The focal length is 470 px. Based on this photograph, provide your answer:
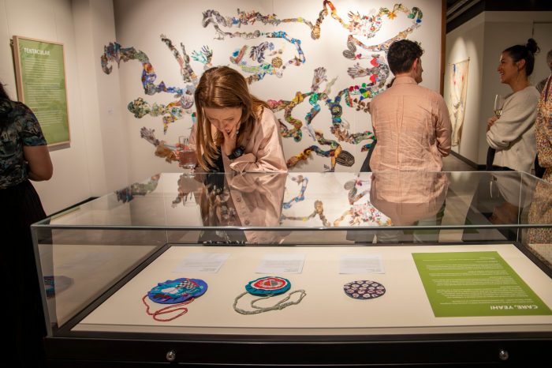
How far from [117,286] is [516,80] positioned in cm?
318

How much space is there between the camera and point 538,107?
271cm

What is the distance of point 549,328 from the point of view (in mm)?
1324

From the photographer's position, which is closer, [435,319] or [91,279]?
[435,319]

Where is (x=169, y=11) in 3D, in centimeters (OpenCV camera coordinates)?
(-127, -205, 560)

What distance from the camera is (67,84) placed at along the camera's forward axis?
5609 millimetres

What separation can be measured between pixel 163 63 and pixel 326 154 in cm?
226

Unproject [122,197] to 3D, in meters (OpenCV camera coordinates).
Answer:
(-0.58, 0.05, 1.77)

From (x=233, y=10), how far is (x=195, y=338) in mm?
4830

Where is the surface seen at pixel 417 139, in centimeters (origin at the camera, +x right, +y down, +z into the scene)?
(85, -27, 283)

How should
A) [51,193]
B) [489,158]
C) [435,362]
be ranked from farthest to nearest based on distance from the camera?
[51,193], [489,158], [435,362]

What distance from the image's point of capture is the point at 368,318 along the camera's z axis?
1389mm

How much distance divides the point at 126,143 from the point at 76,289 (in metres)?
4.73

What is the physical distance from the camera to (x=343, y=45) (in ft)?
17.7

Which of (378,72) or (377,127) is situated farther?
(378,72)

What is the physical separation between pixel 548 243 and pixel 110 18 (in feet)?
18.2

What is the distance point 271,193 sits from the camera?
69.4 inches

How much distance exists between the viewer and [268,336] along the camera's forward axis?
1312 millimetres

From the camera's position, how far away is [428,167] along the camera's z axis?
2.86 m

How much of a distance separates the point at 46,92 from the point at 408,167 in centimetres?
416

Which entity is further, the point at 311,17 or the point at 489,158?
the point at 311,17

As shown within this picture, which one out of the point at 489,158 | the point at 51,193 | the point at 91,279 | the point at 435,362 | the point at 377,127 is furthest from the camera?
the point at 51,193

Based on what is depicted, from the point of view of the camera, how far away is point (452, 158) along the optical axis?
11.0 metres
